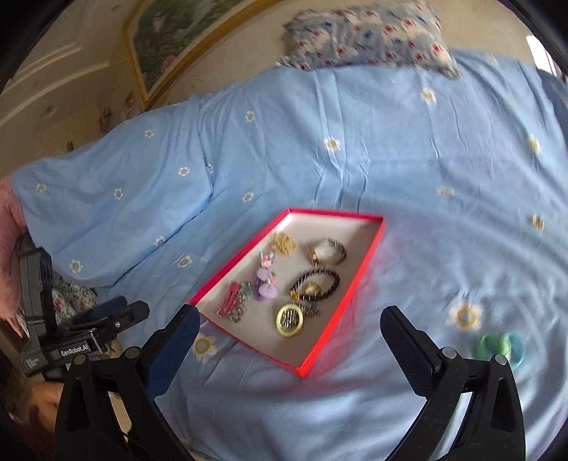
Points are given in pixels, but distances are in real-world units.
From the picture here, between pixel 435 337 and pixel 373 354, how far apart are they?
6.9cm

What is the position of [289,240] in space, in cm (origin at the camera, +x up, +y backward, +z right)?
(0.5, -37.6, 0.1)

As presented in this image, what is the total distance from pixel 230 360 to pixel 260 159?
63.9 cm

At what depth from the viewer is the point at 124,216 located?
625mm

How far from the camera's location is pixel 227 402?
0.593 ft

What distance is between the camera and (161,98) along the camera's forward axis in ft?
3.78

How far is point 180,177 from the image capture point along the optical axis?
0.81m

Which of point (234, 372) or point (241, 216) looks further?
point (241, 216)

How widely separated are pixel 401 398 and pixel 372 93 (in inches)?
26.21

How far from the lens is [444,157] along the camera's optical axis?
0.40 m

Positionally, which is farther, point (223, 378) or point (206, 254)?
point (206, 254)

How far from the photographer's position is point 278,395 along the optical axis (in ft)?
0.59

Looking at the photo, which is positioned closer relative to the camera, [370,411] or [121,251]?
[370,411]

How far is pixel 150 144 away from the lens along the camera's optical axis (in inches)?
29.87

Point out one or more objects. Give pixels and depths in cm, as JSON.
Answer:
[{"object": "light blue daisy-print bedspread", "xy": [443, 231], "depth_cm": 29.0}]

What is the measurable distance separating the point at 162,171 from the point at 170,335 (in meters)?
0.91

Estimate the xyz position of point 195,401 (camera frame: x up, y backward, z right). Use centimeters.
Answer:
(-18.6, -18.9, -11.0)

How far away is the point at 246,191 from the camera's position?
0.75 metres
